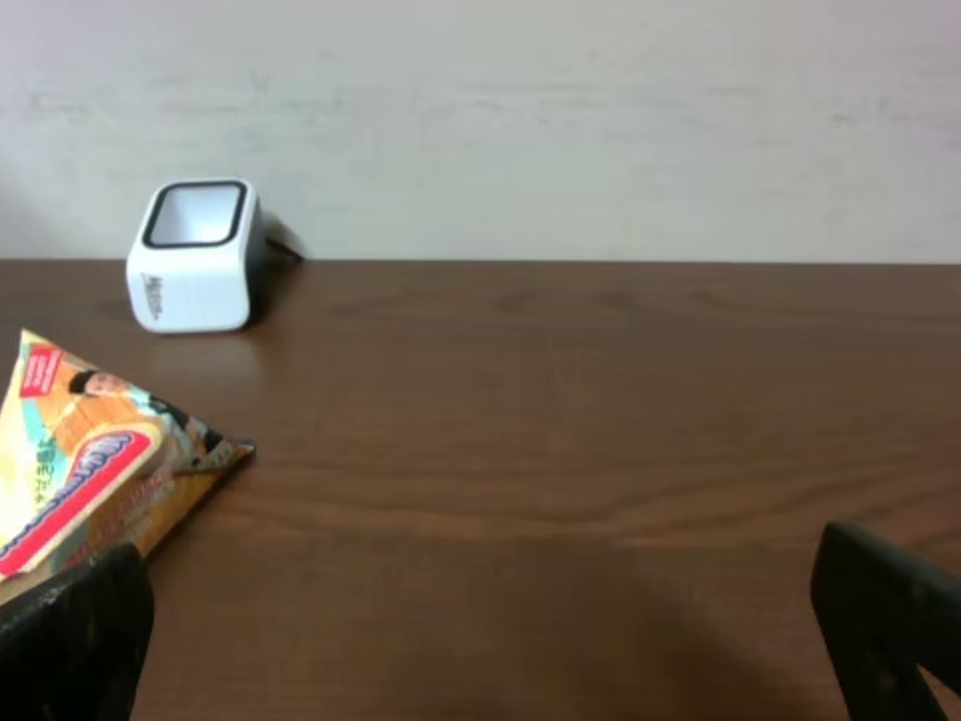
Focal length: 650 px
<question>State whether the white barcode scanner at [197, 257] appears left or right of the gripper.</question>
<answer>left</answer>
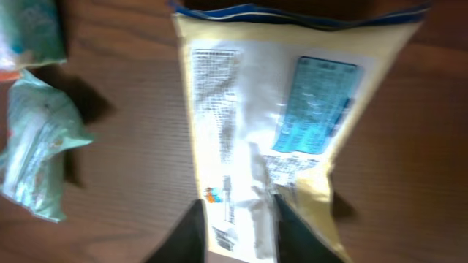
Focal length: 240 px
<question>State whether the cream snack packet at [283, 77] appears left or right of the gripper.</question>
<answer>right</answer>
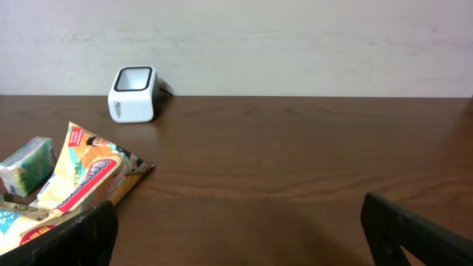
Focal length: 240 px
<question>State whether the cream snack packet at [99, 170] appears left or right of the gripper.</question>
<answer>left</answer>
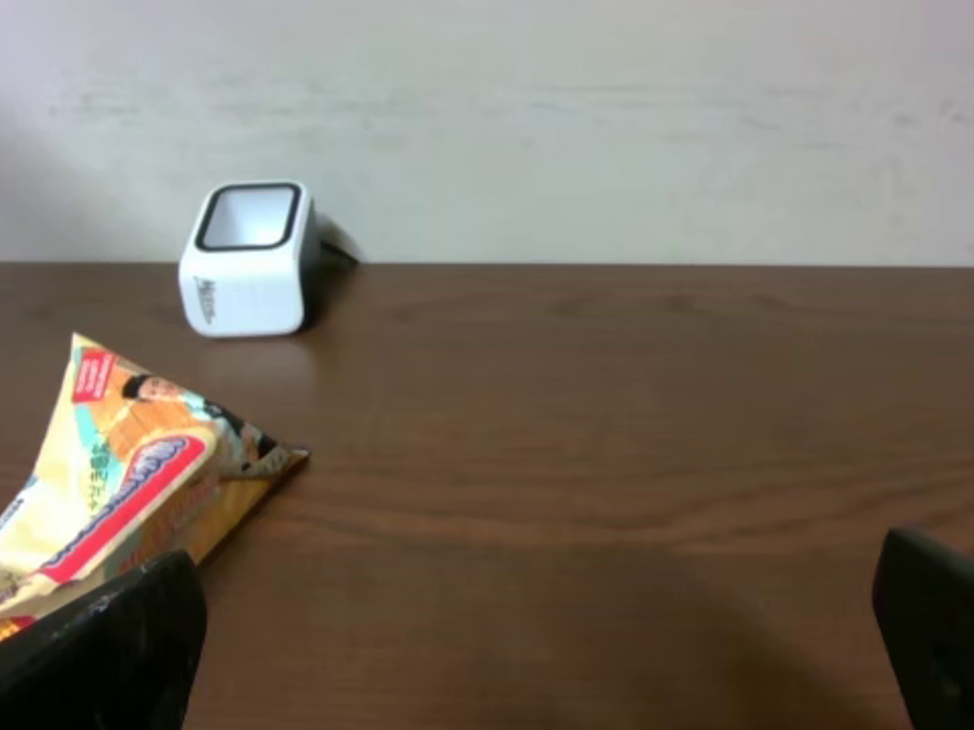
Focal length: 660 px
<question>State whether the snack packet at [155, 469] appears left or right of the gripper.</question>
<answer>left</answer>
